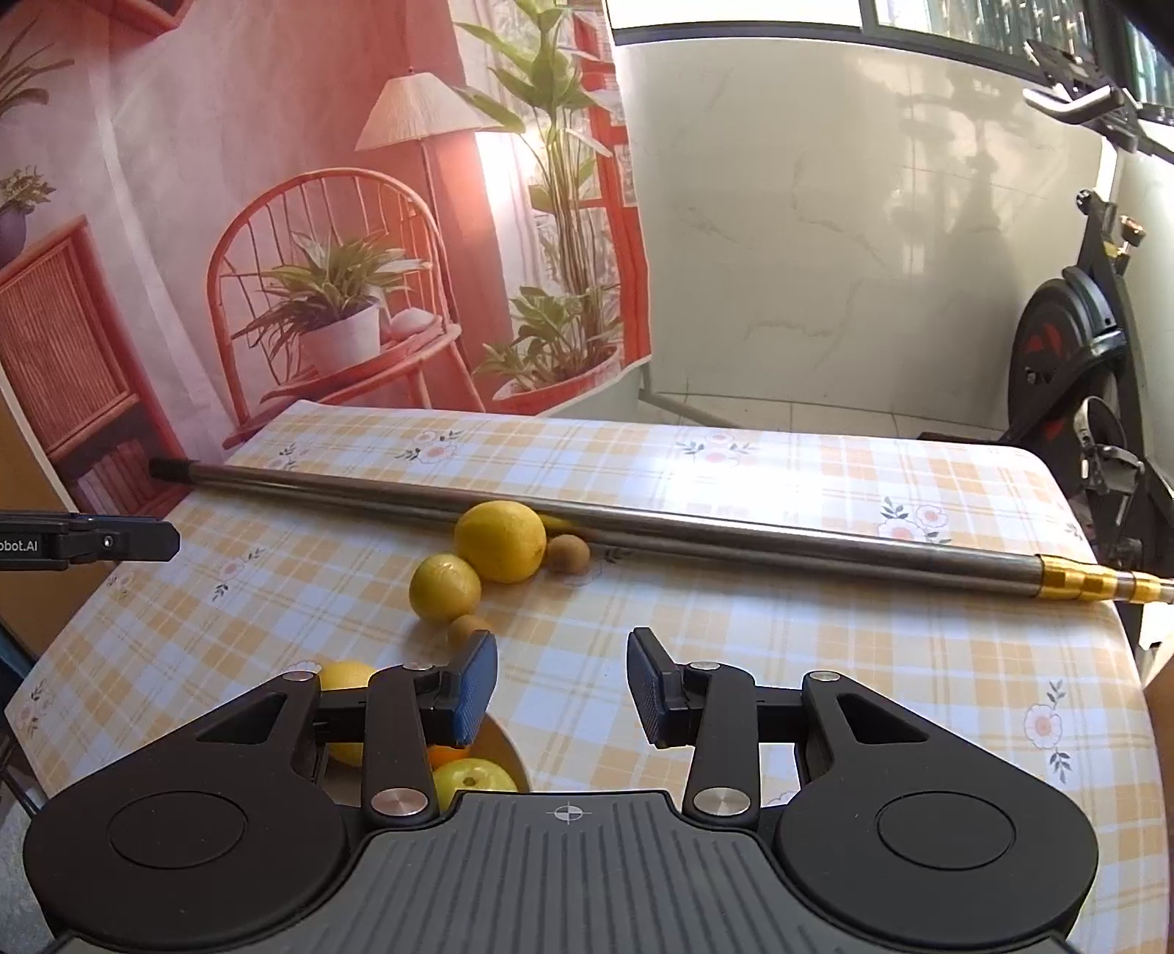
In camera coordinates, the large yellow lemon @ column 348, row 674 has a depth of 0.263 meters.
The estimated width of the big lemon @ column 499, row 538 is 0.061 meters.
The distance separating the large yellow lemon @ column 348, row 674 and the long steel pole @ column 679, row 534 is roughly 0.221 meters.
